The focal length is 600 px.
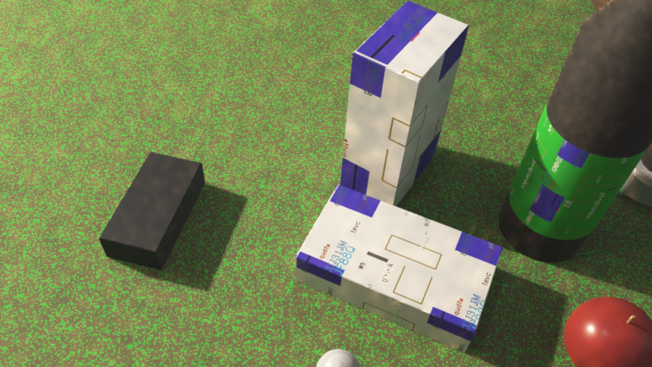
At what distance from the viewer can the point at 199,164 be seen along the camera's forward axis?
0.62 metres

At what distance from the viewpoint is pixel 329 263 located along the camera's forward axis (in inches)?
21.19

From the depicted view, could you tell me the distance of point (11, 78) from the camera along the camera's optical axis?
0.73m

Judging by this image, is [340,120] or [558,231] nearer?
[558,231]

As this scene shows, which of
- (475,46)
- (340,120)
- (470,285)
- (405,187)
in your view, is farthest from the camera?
(475,46)

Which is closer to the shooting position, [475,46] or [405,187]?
[405,187]

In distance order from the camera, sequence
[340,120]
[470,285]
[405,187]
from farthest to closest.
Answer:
[340,120] > [405,187] > [470,285]

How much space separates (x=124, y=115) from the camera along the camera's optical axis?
702mm

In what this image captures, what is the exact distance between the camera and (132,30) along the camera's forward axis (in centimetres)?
80.3

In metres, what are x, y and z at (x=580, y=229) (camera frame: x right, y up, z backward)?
(0.234, -0.042, -0.555)

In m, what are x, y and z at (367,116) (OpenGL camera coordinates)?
(0.038, 0.061, -0.553)

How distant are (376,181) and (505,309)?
0.17 metres

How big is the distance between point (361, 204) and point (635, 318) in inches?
9.91

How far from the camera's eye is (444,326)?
51.6 cm

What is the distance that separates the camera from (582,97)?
0.46 metres

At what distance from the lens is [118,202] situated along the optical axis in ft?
2.04

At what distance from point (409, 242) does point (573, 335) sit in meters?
0.16

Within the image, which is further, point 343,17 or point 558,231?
point 343,17

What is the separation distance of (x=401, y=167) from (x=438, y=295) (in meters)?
0.13

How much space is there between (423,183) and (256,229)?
0.615ft

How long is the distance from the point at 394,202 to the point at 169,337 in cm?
25.2

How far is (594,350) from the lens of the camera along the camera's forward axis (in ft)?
1.59

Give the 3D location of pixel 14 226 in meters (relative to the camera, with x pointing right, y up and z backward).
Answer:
(-0.309, -0.043, -0.597)
